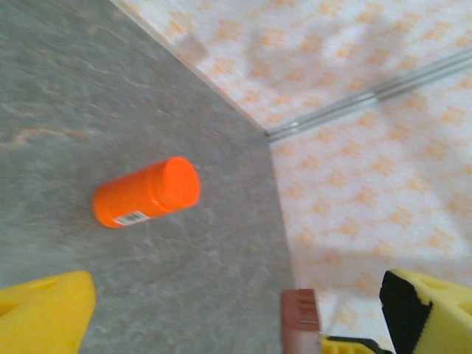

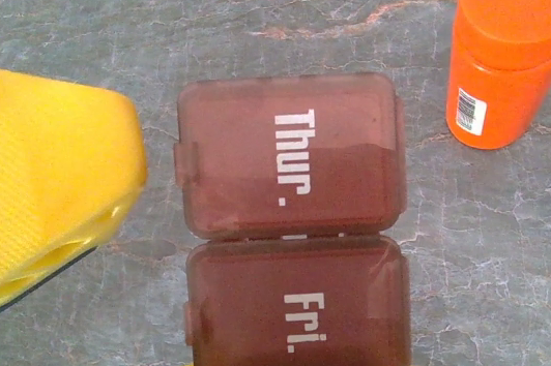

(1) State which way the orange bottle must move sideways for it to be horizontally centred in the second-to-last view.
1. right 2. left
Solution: 1
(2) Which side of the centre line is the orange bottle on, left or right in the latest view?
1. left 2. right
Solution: 2
